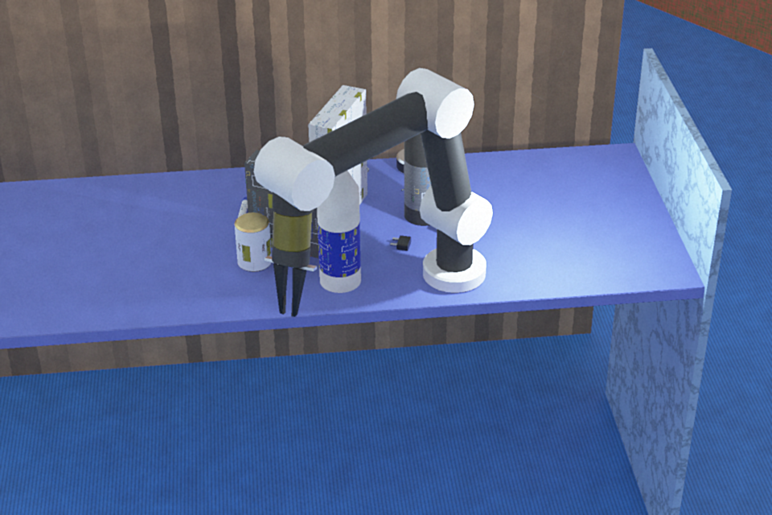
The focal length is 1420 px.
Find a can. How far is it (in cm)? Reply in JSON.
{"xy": [252, 241], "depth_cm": 302.0}
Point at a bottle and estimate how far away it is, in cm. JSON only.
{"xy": [340, 236], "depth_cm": 292.5}
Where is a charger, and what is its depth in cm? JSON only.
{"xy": [402, 243], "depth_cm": 312.2}
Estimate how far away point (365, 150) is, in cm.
265.7
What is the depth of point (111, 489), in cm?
369.1
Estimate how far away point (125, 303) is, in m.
2.98
